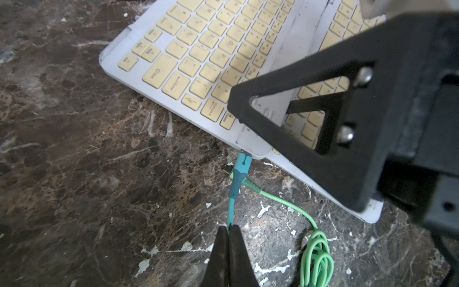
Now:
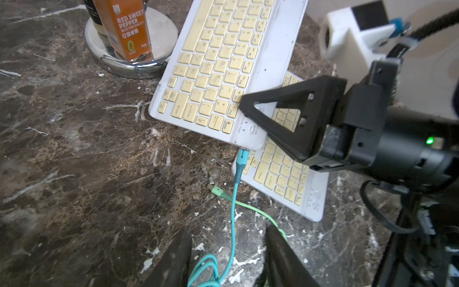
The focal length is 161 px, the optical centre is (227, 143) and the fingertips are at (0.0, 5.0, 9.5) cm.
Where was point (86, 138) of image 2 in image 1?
[52, 91]
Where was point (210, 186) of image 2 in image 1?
[228, 168]
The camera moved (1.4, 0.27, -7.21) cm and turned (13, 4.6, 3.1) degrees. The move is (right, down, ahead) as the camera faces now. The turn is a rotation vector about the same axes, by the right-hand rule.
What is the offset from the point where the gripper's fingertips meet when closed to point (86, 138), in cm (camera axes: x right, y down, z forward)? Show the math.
Match in image 1: (52, 91)
Lens distortion: small
With the camera's turn undone = (52, 91) rotated by (-13, -4.6, -3.1) degrees = (28, 136)
Parallax in x = 28 − 86 = -58 px
Pixels from centre = 28 − 227 = -199 px
Depth = (focal length × move right − pixels from centre × move ahead) ÷ parallax = (161 × 1.4 − (-199) × (-7.21)) ÷ (-58) = (225.4 − 1434.79) ÷ (-58) = -1209.39 ÷ (-58) = 20.9 cm
Right of the camera ≈ -18.4 cm
Down from the camera ≈ -0.5 cm
From the fingertips = (right, down, depth) − fingertips = (-18.4, -0.5, 20.9) − (0.0, 5.0, 9.5) = (-18.4, -5.5, 11.4) cm
Between the fingers? no
